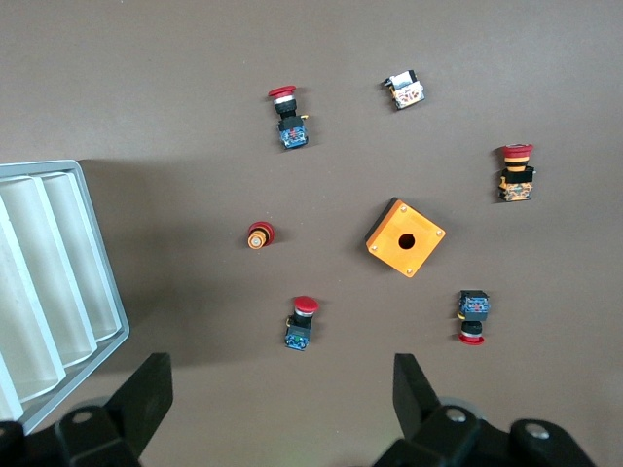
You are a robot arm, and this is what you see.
measured depth of the spot at pixel (599, 230)	21 inches
the spot at pixel (81, 276) distance to camera	21 inches
lens-to-spot at pixel (101, 316) distance	22 inches
the spot at pixel (342, 389)/the spot at pixel (300, 81) farther from lens	the spot at pixel (342, 389)
3D distance between the spot at pixel (300, 81) and the spot at pixel (463, 87)	9 inches
measured depth of the spot at pixel (231, 16)	19 inches
